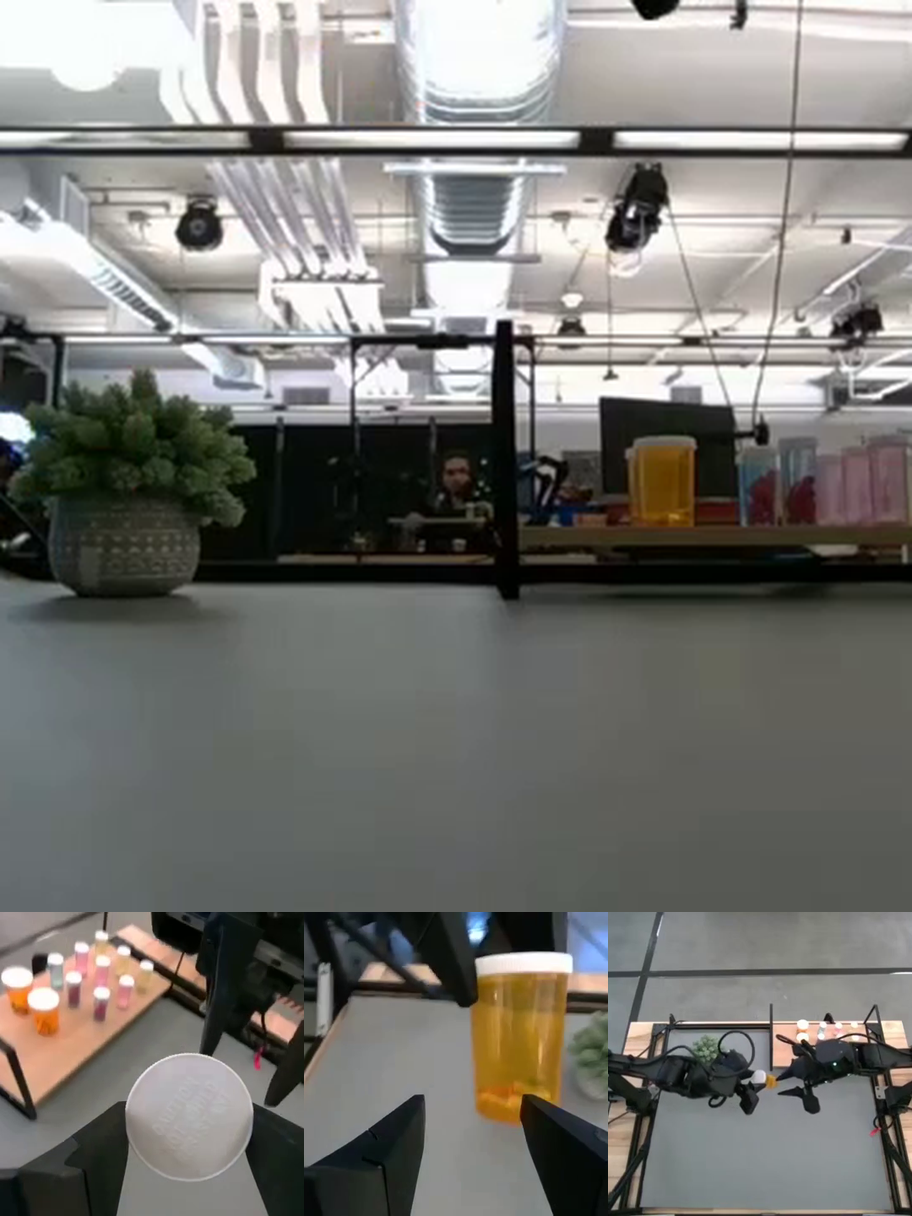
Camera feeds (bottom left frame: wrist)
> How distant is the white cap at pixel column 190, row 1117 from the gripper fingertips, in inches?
approx 0.7 inches
